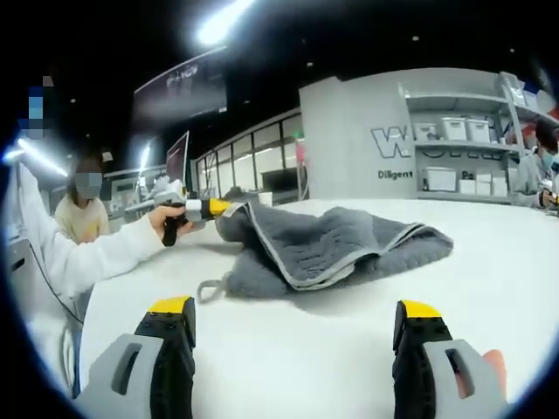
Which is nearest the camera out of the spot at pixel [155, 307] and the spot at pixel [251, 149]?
spot at pixel [155, 307]
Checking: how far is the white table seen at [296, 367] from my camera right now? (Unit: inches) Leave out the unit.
3.8
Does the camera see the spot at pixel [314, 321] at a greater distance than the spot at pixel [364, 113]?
No.
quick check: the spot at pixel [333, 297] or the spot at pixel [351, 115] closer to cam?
spot at pixel [333, 297]
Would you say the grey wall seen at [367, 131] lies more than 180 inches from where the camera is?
No.
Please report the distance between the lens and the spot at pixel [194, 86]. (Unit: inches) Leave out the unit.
21.8
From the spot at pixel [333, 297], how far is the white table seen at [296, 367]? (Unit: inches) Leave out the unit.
3.7
